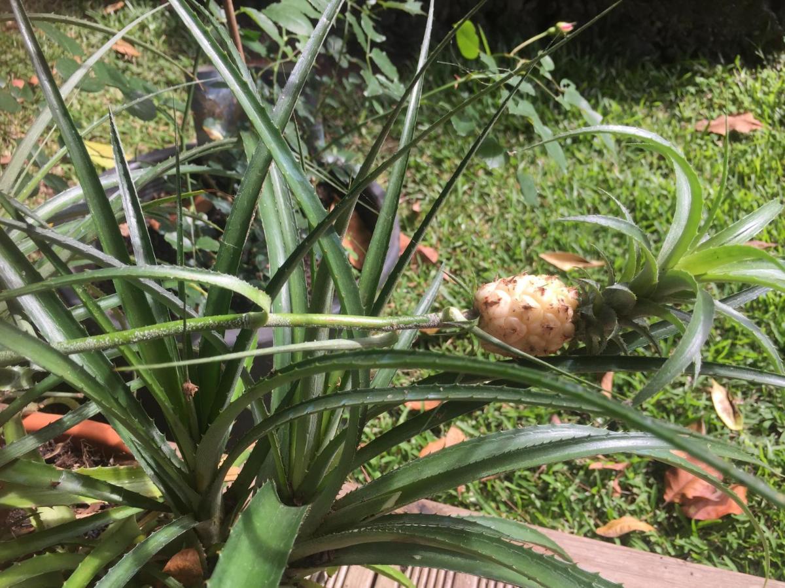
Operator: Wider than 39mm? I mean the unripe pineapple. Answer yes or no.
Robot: Yes
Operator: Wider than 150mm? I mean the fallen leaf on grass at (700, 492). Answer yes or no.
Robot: No
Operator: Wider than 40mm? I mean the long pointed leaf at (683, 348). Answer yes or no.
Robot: No
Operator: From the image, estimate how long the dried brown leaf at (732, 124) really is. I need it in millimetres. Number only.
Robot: 143
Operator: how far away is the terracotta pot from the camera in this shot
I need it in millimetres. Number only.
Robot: 1016
